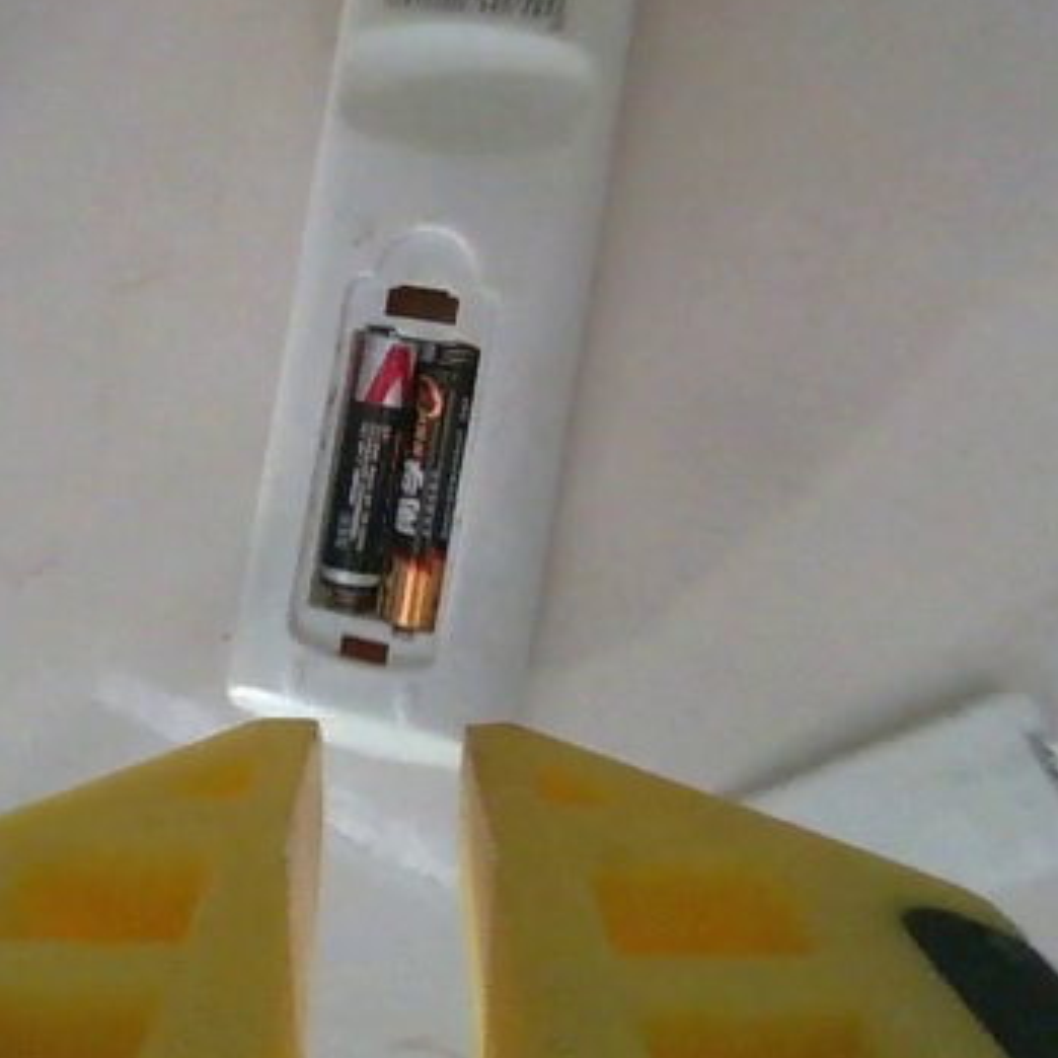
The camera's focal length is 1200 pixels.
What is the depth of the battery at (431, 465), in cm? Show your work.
Real span ≈ 4.7 cm
Opposite edges: (404, 631), (452, 340)
Span in pixels = √((452 − 404)² + (631 − 340)²) = 295 px
Depth = focal length × real span / span in pixels = 1200 × 4.7 / 295 = 19.1 cm
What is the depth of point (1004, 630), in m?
0.18
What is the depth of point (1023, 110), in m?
0.19
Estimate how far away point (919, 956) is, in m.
0.06
